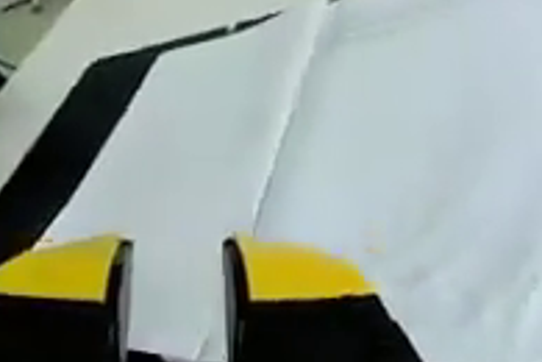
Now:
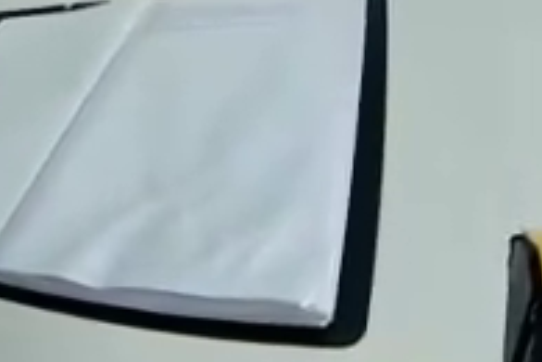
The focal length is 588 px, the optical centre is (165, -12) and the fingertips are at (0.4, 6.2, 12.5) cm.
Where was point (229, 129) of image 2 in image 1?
[458, 153]
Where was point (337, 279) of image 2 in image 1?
out of view
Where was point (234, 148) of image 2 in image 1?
[471, 177]
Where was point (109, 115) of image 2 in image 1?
[316, 155]
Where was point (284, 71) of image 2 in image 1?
[501, 68]
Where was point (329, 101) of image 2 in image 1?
out of view
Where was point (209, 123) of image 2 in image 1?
[435, 149]
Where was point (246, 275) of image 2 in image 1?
[519, 335]
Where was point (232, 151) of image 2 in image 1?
[469, 182]
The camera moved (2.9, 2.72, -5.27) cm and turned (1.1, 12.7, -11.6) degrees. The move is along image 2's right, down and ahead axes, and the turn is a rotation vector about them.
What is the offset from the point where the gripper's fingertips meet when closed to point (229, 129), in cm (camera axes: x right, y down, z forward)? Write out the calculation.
Same point in image 1: (458, 153)
Lens distortion: too large to triangulate
Depth ≈ 33.6 cm
Right of the camera ≈ 3.7 cm
Down from the camera ≈ 8.3 cm
Offset = (right, down, depth) - fingertips = (3.7, 8.3, 33.6) - (0.4, 6.2, 12.5) = (3.3, 2.1, 21.1) cm
Between the fingers? no
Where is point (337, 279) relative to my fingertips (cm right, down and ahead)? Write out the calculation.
Same point in image 1: out of view, so can't triangulate
Depth ≈ 22.8 cm
Right of the camera ≈ 7.6 cm
Down from the camera ≈ 12.8 cm
Offset = (right, down, depth) - fingertips = (7.6, 12.8, 22.8) - (0.4, 6.2, 12.5) = (7.2, 6.6, 10.3) cm
Between the fingers? no
